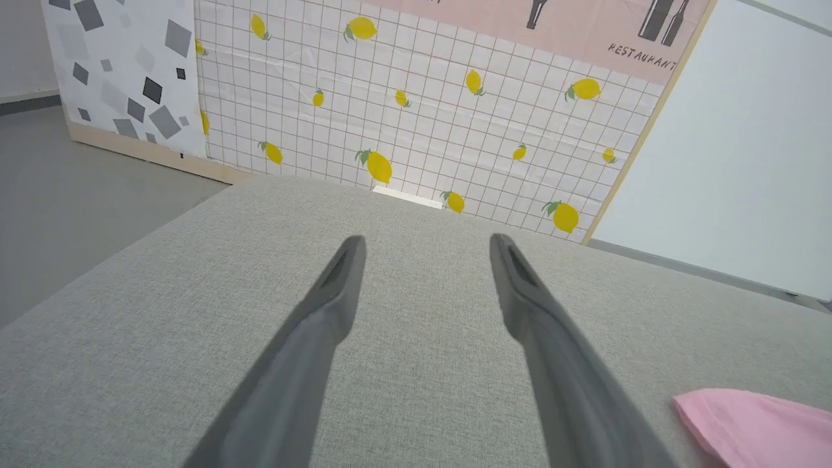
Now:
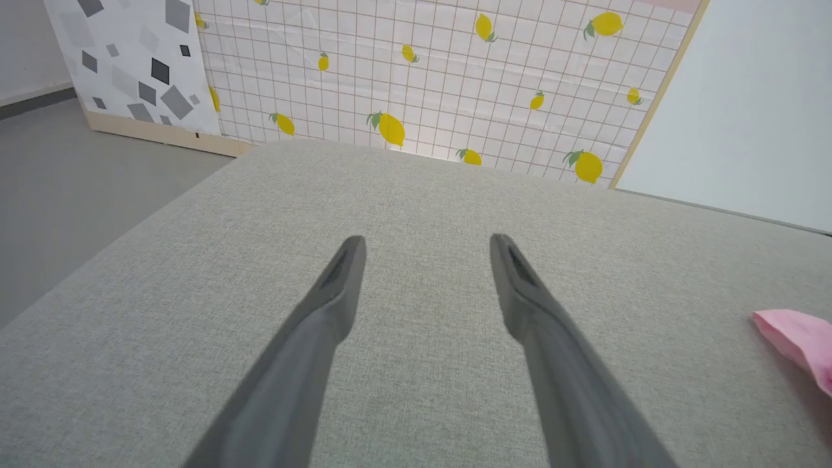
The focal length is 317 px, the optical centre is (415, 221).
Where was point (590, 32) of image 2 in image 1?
[571, 95]
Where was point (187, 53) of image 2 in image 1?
[182, 76]
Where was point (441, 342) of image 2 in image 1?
[417, 406]
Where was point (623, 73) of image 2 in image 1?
[599, 133]
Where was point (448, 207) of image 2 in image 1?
[430, 258]
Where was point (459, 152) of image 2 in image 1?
[443, 194]
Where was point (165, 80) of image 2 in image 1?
[156, 100]
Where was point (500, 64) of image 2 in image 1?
[487, 116]
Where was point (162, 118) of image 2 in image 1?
[148, 136]
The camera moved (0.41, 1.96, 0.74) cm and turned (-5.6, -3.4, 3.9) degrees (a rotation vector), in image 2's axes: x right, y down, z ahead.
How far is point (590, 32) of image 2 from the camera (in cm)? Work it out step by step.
Match in image 1: (571, 95)
Lens distortion: small
Corrected for the turn = (571, 95) rotated by (5.6, 3.4, -3.9) degrees = (593, 41)
Disparity in y = 41 - 32 = 9 px, too small to triangulate
Depth by eye ≈ 72.9 cm
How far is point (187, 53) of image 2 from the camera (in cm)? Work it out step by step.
Match in image 1: (182, 76)
Lens distortion: small
Corrected for the turn = (182, 76) rotated by (5.6, 3.4, -3.9) degrees = (189, 60)
Disparity in y = 60 - 53 = 7 px, too small to triangulate
Depth by eye ≈ 88.9 cm
